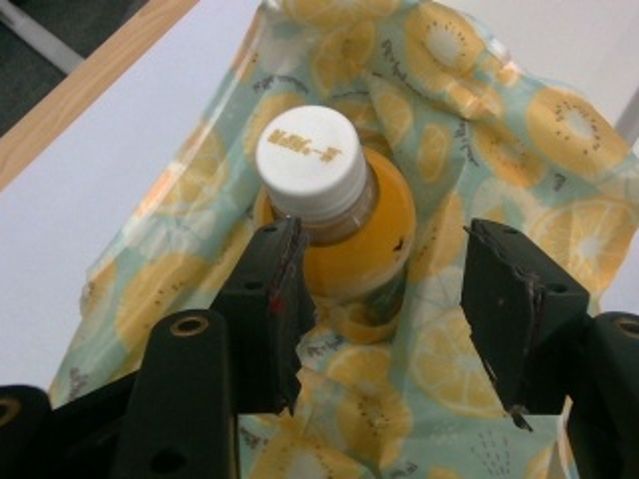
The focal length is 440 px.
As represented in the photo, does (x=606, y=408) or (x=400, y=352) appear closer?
(x=606, y=408)

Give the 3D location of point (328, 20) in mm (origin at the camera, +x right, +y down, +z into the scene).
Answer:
(4, -98, 194)

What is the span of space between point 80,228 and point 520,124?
30.6 cm

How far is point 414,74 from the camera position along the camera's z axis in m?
0.22

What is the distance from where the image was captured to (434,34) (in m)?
0.20

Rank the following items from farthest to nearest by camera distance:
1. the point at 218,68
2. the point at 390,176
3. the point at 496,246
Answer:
the point at 218,68 > the point at 390,176 > the point at 496,246

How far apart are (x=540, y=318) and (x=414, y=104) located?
18.2 cm

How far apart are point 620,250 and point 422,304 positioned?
9.1 centimetres

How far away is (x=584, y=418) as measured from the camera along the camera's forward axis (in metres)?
0.07

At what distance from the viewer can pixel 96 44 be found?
1346 millimetres

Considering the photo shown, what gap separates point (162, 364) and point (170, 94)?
0.34m

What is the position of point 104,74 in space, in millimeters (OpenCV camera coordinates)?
(-201, -155, 418)

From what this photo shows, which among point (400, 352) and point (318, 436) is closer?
point (400, 352)

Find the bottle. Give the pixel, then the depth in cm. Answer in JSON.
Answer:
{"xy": [342, 220], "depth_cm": 13.1}

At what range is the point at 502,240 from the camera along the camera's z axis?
0.300 ft

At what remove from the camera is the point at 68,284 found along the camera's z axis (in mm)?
317

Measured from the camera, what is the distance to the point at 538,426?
0.17 metres

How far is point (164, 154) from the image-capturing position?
0.34 metres
